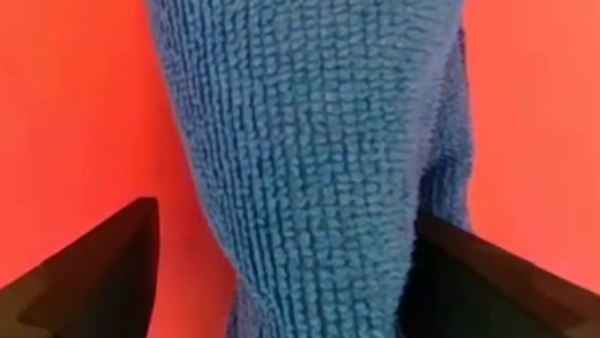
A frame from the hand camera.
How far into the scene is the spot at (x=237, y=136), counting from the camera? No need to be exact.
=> The spot at (x=237, y=136) sits about 8 cm away.
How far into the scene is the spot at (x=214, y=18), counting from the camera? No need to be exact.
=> The spot at (x=214, y=18) sits about 8 cm away.
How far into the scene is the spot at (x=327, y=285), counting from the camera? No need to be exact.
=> The spot at (x=327, y=285) sits about 8 cm away.
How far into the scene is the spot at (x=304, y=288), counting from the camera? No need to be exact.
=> The spot at (x=304, y=288) sits about 8 cm away.
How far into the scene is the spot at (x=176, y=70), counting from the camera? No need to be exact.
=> The spot at (x=176, y=70) sits about 8 cm away.
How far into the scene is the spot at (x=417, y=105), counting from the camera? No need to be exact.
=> The spot at (x=417, y=105) sits about 8 cm away.
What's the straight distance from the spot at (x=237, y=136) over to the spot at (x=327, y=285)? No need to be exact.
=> Best guess: 3 cm.
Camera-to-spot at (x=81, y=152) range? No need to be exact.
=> Somewhere near 11 cm.
